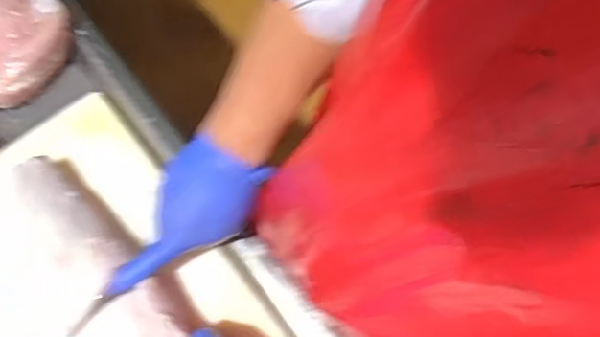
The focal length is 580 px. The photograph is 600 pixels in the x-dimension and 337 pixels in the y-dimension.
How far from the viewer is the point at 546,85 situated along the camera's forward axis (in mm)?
201

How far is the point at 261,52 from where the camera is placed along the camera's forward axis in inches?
17.37

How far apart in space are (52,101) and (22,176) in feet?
0.50

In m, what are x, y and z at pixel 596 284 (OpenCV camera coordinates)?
(0.098, 0.040, 0.217)

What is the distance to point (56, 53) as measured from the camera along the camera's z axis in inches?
25.24

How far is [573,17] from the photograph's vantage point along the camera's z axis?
0.20 metres

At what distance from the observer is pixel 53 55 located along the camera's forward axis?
63.9 cm

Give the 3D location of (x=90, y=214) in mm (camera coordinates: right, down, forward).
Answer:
(-205, 45, 541)

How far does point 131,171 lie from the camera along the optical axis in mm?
602

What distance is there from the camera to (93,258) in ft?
1.68

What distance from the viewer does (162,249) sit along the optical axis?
51.0cm

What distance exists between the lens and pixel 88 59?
65.8 cm

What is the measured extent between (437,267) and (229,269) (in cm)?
32.7

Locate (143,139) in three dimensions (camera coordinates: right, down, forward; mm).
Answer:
(-172, -32, 617)

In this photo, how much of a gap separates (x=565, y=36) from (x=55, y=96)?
58.0 cm

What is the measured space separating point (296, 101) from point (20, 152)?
330mm
